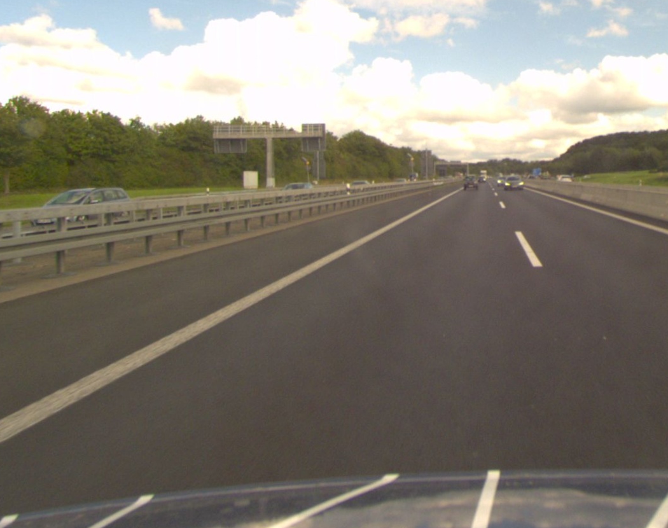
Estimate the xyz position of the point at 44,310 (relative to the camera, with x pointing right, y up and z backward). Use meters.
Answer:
(-3.70, -0.54, -9.49)

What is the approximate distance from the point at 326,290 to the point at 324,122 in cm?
6824

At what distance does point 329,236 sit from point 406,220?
5.36m

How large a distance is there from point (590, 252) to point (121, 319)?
818 centimetres

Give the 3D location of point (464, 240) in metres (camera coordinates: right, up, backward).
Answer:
(3.37, 0.56, -14.59)

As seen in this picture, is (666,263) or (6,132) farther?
(6,132)

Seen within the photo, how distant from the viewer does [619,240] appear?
12.3m

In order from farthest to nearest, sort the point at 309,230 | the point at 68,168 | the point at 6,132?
the point at 68,168 > the point at 6,132 > the point at 309,230

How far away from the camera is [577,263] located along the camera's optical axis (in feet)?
32.0

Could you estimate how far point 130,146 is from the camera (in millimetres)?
85502

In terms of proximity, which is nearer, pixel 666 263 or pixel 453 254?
pixel 666 263

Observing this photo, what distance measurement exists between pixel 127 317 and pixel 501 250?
714 cm

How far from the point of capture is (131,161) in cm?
8489

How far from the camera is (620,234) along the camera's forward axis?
13.6 m

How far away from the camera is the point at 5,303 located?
1038 cm

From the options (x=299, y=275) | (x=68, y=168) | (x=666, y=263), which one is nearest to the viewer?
(x=666, y=263)

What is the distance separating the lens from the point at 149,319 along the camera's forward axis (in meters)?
8.31

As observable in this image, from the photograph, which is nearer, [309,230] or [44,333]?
[44,333]

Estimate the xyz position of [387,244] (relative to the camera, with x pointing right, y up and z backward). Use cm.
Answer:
(143, 47, -1451)

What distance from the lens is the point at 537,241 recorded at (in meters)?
13.2

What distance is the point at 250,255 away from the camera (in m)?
14.1

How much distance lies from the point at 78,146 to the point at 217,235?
67354 millimetres

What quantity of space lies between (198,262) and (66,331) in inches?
215
